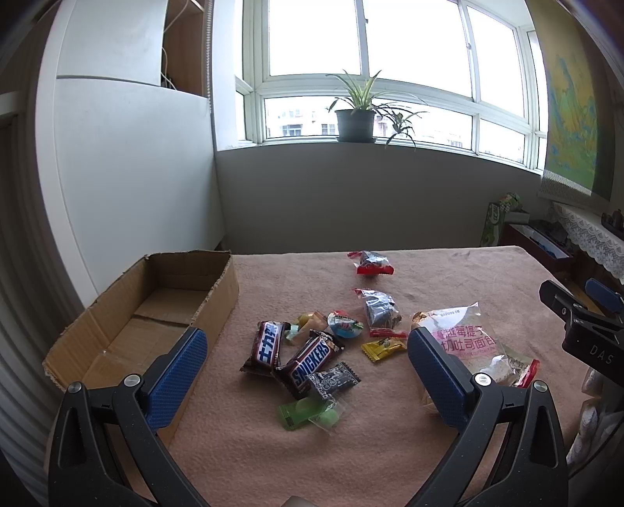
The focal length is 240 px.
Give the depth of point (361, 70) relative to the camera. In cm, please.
114.2
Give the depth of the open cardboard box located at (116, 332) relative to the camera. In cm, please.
23.9
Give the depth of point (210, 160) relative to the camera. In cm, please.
70.5
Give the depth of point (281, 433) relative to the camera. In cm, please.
15.7
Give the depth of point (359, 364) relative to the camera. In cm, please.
22.0
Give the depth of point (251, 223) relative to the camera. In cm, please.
84.9
